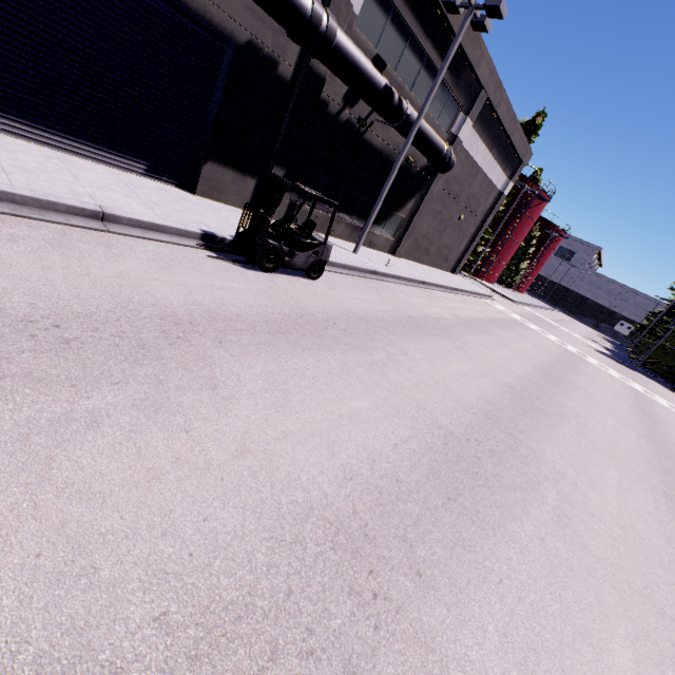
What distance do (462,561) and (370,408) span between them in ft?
7.44

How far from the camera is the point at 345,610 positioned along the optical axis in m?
2.58

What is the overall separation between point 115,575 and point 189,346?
2.84m

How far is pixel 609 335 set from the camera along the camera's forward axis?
77000 millimetres

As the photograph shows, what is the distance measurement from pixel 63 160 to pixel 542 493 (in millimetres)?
12461

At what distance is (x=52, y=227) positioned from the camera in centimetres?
573

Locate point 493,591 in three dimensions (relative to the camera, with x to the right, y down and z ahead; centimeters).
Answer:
(153, 250, 333)

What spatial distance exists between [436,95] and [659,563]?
757 inches

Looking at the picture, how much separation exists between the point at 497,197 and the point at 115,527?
3230 centimetres

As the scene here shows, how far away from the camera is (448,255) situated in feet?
92.3

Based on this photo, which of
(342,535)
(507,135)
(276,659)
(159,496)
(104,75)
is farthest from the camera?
(507,135)

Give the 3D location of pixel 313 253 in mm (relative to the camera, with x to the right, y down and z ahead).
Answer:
(-660, -2331, 9383)

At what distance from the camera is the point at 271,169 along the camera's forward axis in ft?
41.5

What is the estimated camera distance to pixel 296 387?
4844mm

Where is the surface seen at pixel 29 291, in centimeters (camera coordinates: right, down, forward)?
(-374, -56, 409)

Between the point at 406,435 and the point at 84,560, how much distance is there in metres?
3.91

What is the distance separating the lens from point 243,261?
8.29 meters

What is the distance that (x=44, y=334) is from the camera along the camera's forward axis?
362 centimetres

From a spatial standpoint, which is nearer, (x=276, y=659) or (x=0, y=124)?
(x=276, y=659)

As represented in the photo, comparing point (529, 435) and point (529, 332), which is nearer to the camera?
point (529, 435)

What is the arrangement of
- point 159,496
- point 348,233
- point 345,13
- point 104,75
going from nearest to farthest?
point 159,496 → point 104,75 → point 345,13 → point 348,233

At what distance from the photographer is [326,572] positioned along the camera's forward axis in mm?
2766
